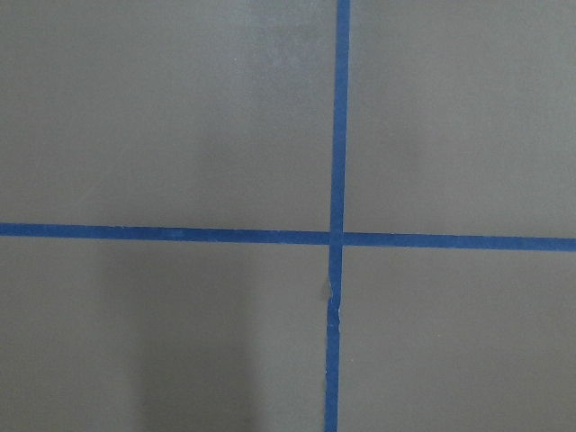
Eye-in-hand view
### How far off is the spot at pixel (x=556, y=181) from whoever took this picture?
approx. 31.4 centimeters

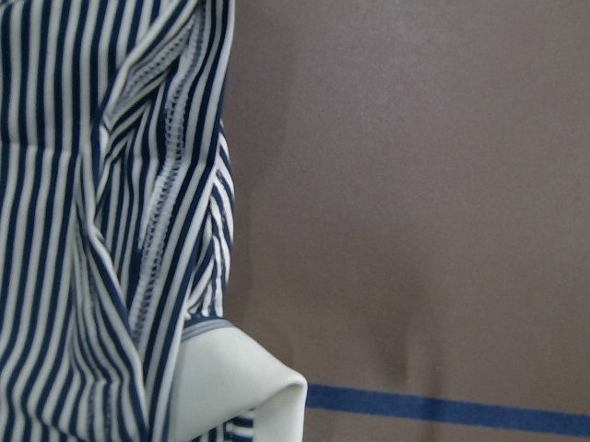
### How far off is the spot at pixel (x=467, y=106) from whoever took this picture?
approx. 18.7 centimeters

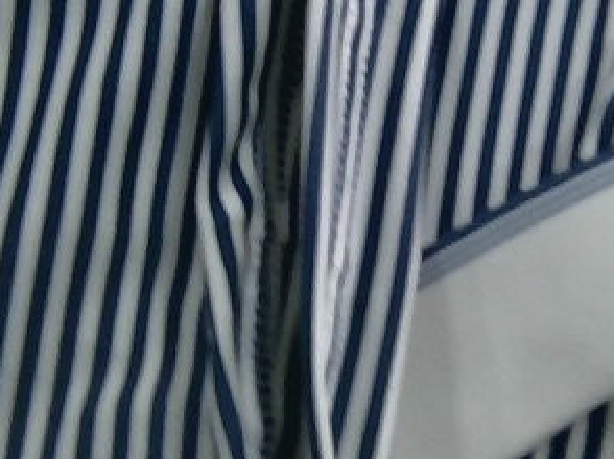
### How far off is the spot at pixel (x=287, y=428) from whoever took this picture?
approx. 17.4 centimeters

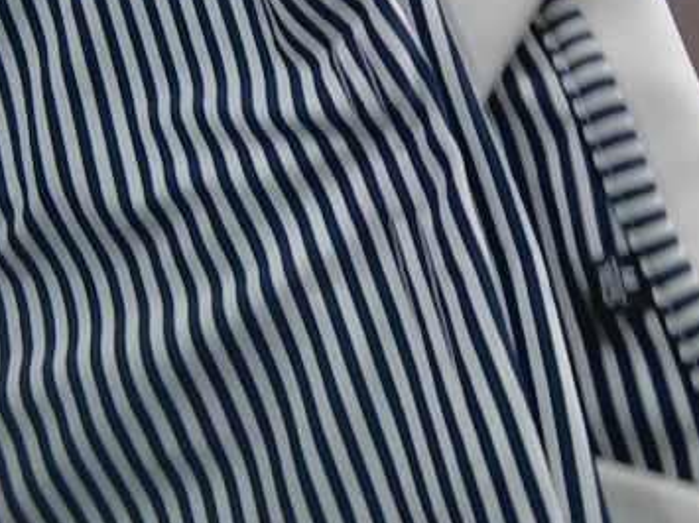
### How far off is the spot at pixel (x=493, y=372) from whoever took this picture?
approx. 20.1 centimeters

